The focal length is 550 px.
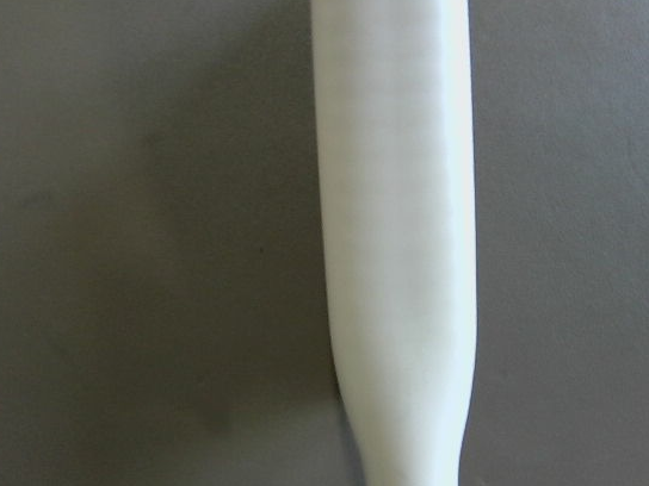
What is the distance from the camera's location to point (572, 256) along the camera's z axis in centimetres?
19.7

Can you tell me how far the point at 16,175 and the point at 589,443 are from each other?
23.3 cm

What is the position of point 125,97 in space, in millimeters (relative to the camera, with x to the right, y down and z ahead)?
(-72, -53, 202)

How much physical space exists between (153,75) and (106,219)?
5.5cm

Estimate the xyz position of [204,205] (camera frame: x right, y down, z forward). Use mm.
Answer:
(-44, -14, 202)

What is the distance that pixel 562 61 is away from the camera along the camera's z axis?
0.19 metres

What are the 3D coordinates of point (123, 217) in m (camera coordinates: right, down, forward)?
(-0.074, -0.009, 0.204)

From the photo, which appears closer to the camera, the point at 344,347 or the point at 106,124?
the point at 344,347

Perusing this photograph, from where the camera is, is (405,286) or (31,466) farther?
(31,466)

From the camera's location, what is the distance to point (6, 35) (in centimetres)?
20.2

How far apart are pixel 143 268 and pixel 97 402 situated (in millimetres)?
54

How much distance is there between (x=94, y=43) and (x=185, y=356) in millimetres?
119

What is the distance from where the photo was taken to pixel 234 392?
0.20 m

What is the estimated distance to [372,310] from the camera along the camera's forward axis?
0.14 metres

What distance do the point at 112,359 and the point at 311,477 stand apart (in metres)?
0.09

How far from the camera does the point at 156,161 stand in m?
0.20

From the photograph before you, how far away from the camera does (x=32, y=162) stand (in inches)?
8.05

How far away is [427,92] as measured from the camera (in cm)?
14.2

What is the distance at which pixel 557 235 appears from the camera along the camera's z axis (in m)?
0.20

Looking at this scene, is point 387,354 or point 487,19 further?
point 487,19

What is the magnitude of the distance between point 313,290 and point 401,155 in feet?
0.25
